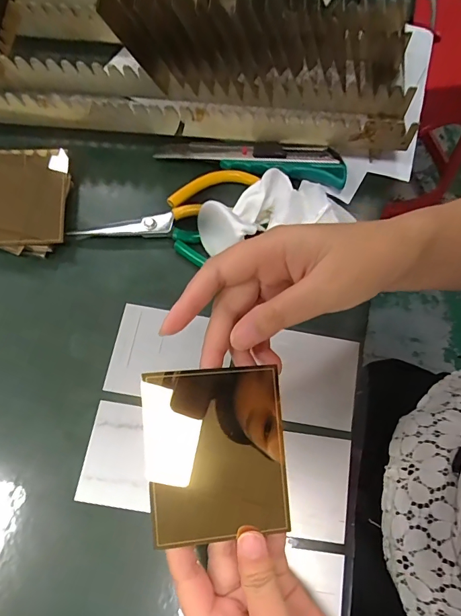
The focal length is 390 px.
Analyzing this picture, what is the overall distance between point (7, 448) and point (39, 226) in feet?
0.628

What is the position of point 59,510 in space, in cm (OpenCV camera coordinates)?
(-13.0, 15.6, 28.3)

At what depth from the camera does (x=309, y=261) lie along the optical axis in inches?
9.12

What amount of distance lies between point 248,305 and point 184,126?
0.758ft

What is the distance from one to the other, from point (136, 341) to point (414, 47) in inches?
16.58

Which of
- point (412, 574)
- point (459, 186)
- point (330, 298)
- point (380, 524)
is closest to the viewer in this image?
point (330, 298)

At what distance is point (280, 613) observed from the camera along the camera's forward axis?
0.188 meters

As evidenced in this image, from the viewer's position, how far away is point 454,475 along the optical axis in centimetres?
34.1

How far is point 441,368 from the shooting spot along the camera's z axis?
1.091 m

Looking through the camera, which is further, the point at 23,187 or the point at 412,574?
the point at 23,187

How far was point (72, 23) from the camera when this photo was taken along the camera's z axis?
0.451 meters

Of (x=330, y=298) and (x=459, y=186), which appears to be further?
(x=459, y=186)

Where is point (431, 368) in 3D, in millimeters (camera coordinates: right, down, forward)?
(584, 182, 1096)

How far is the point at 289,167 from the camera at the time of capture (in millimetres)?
403

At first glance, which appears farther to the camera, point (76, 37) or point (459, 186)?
point (459, 186)

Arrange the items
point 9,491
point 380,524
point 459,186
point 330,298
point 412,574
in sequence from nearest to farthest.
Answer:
1. point 330,298
2. point 9,491
3. point 412,574
4. point 380,524
5. point 459,186

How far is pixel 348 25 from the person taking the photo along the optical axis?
45.6 cm

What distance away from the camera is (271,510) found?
21.8cm

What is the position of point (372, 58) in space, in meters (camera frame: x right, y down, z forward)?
(0.143, -0.238, 0.437)

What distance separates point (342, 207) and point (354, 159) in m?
0.053

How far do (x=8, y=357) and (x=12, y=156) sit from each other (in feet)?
0.620

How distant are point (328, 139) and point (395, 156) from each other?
77 mm

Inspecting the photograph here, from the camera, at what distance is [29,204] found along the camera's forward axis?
38.6cm
